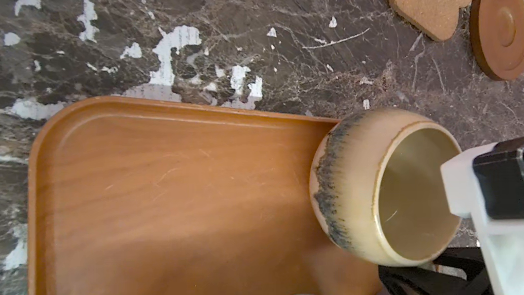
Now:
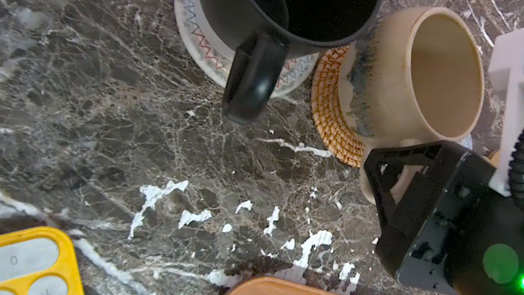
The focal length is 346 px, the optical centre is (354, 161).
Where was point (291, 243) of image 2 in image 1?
[134, 49]
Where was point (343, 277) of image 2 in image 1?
[238, 85]
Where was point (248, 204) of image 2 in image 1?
[32, 0]
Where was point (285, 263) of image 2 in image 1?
[135, 77]
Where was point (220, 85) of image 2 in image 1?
out of view
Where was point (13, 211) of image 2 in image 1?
out of view
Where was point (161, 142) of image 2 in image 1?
out of view
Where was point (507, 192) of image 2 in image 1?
moved
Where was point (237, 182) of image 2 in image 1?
out of view
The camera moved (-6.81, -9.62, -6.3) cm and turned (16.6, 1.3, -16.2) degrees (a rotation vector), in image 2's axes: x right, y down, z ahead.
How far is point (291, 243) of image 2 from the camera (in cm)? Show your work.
Same point in image 1: (134, 49)
Lens distortion: small, but non-square pixels can throw off triangulation
Depth ≈ 27.5 cm
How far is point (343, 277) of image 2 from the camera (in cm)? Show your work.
Same point in image 1: (238, 85)
Lens distortion: small, but non-square pixels can throw off triangulation
Depth ≈ 30.5 cm
